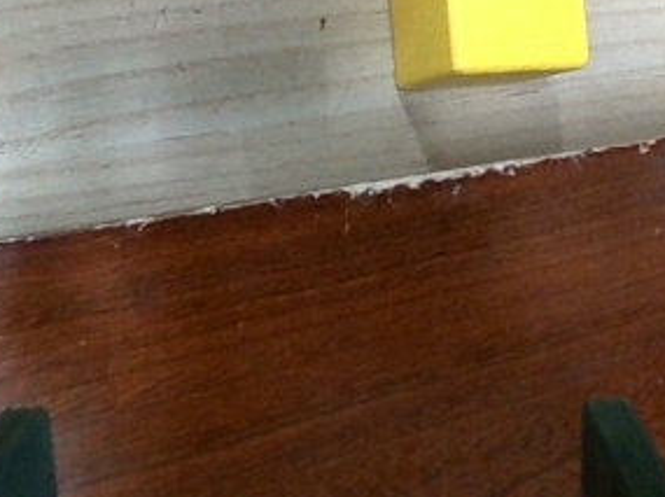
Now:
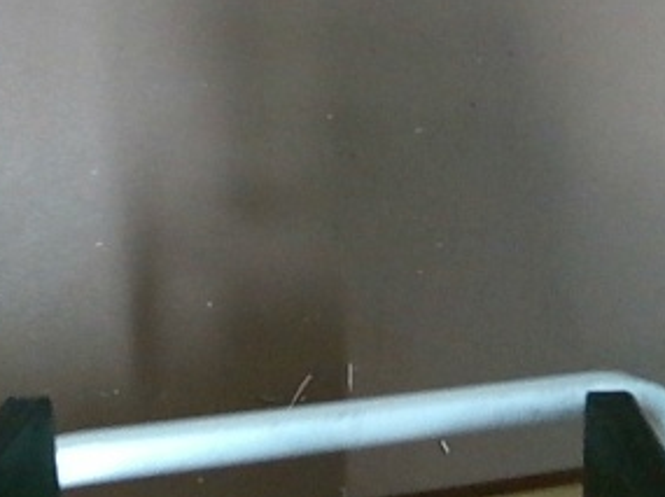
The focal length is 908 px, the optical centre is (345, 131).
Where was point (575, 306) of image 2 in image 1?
out of view
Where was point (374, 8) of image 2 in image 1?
out of view
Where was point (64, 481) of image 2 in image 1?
on the gripper
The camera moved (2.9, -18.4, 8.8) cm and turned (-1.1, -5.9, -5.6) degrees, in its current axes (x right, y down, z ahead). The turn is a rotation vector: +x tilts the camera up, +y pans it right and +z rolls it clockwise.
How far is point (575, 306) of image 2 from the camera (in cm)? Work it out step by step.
Match in image 1: out of view, so can't triangulate
Depth by eye ≈ 37.8 cm
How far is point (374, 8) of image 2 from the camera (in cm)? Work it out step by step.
Match in image 1: out of view, so can't triangulate
Depth by eye ≈ 35.9 cm
